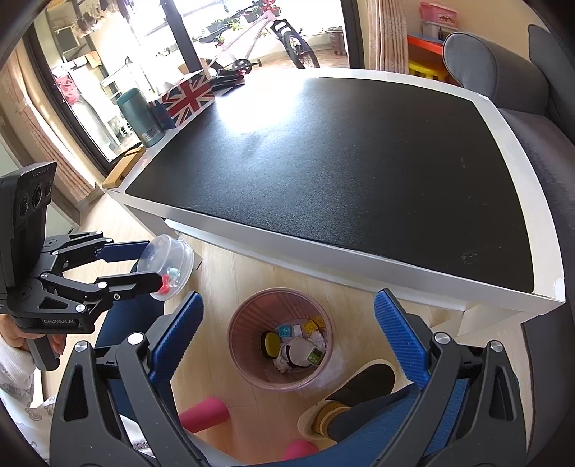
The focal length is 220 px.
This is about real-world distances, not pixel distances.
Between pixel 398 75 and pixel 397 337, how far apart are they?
1.935ft

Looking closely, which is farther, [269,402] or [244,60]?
[244,60]

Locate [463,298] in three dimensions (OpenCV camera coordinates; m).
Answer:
(0.171, 0.064, 0.157)

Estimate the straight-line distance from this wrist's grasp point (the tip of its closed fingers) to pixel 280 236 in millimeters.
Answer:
92

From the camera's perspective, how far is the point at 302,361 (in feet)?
1.605

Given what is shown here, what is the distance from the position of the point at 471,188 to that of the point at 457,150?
76mm

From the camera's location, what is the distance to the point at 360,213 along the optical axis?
205 mm

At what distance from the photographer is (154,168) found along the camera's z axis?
36.0 cm

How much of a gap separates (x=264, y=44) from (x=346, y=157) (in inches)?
89.23

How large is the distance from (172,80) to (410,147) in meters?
0.574

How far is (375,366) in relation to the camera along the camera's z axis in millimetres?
447

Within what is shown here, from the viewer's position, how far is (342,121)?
0.993ft

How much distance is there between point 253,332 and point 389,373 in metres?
0.358

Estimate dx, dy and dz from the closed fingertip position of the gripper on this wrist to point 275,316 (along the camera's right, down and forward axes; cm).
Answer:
(-3.1, 17.8, 41.0)

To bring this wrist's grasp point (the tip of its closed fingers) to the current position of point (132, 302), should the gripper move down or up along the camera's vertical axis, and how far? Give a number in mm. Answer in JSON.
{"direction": "down", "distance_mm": 103}

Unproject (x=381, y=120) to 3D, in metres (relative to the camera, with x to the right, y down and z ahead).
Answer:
(0.145, -0.173, 0.288)

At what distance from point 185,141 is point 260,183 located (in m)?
0.251

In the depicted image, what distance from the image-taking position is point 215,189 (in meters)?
0.273

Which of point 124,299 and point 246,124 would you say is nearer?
point 124,299

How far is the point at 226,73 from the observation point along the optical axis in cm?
55.3

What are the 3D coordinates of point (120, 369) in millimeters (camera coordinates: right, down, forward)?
(-56, 46, 48)

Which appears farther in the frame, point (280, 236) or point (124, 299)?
point (280, 236)

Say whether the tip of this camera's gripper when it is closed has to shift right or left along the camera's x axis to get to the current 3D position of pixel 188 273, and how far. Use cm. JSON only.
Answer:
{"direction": "left", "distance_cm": 8.2}

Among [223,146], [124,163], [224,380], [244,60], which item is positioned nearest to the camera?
[223,146]

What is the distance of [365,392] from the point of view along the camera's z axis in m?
0.386

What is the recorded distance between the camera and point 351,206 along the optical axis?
0.212 metres

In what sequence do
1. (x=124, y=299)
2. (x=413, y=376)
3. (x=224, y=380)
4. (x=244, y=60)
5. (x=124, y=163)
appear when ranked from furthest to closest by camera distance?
1. (x=244, y=60)
2. (x=224, y=380)
3. (x=124, y=163)
4. (x=124, y=299)
5. (x=413, y=376)
